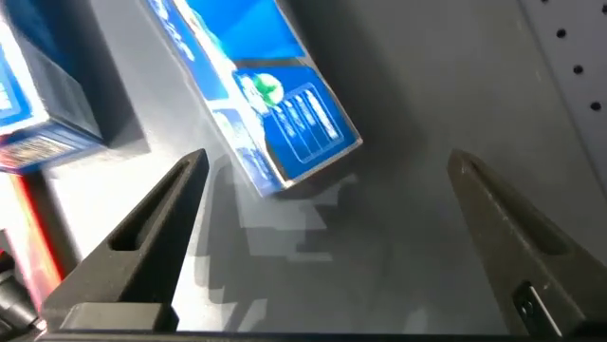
- the spot at 320,116 vs the spot at 146,38 closest: The spot at 320,116.
- more remote of the spot at 324,153 and the spot at 226,294: The spot at 226,294.
- depth diff the spot at 34,178 - the spot at 520,240: 6.1cm.
- the spot at 238,44 camera depth: 12.4cm.
- true distance the spot at 320,116 to the spot at 324,153: 1.5cm.
